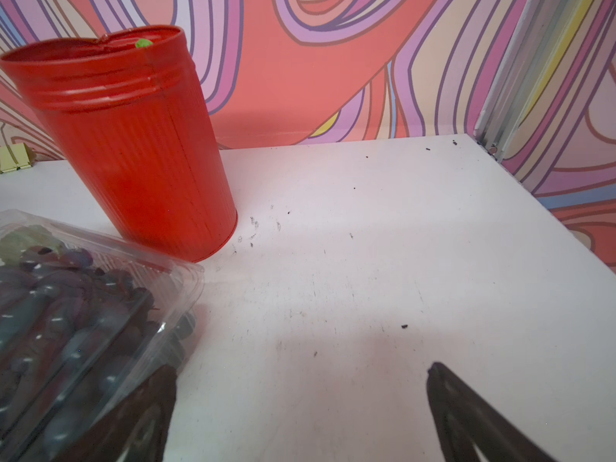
(1) Along the gripper's pointing direction, how far is the fingertip plane from the red pen cup, in cm?
Solution: 10.6 cm
(2) To get my fingers lined up with the red pen cup, which way and how far do I move sideways, in cm?
Solution: 11.3 cm left
